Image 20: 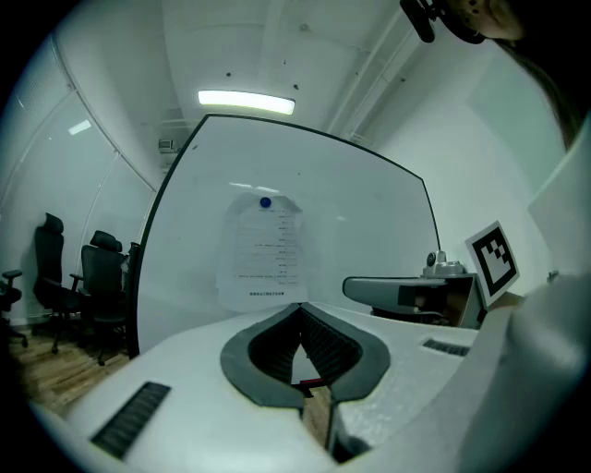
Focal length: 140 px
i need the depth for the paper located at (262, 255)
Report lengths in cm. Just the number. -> 33.5
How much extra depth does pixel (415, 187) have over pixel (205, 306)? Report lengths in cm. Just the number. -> 32.9
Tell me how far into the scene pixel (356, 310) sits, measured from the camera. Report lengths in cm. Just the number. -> 34.8
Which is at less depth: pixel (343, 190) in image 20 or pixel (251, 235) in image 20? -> pixel (251, 235) in image 20
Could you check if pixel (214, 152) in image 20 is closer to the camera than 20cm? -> no
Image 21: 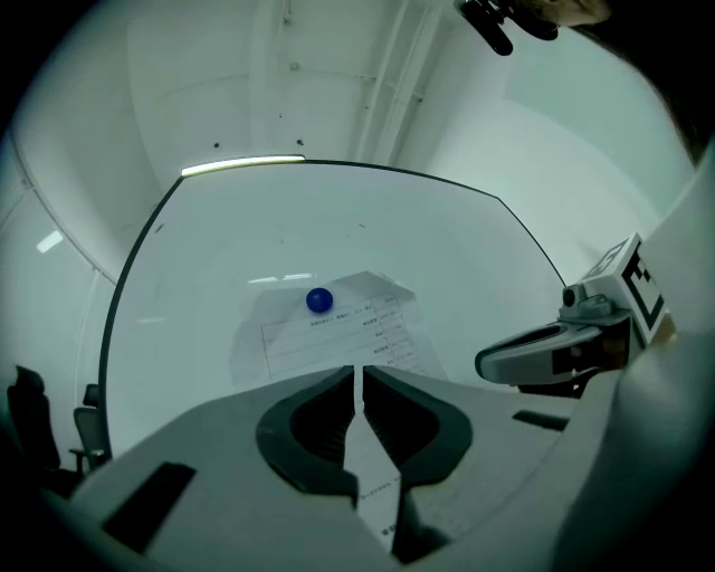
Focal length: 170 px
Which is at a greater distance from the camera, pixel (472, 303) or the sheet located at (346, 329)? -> pixel (472, 303)
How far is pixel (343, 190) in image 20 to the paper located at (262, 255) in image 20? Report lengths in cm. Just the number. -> 33.7
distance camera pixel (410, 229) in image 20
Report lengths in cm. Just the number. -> 49.8
